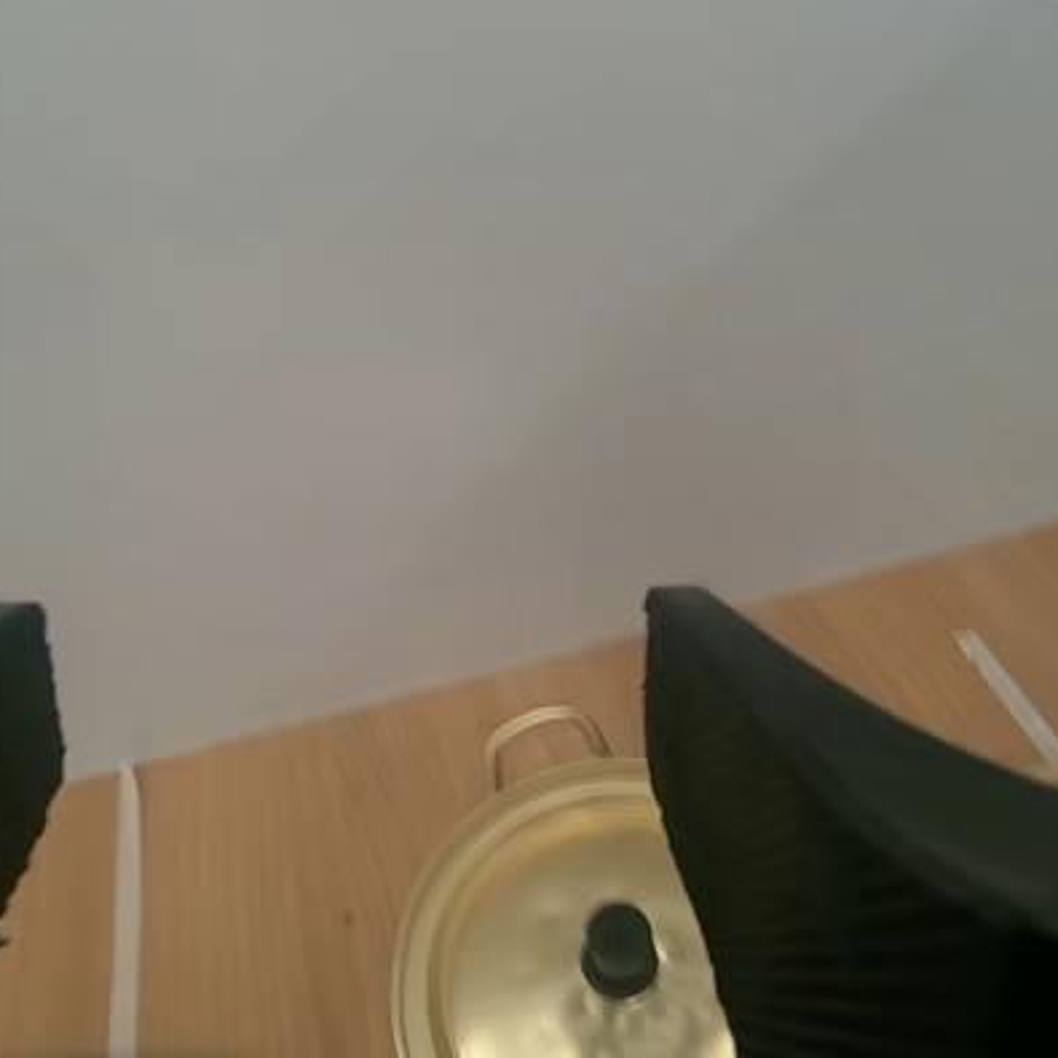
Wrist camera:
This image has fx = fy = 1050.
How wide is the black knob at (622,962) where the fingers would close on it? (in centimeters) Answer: approximately 2.5 cm
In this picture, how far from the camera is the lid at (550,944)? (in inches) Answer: approximately 15.1 in
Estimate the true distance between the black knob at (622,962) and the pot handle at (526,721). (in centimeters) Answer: approximately 20.0 cm
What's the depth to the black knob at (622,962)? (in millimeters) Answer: approximately 351 mm
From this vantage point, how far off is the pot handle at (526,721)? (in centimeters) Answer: approximately 54.8 cm
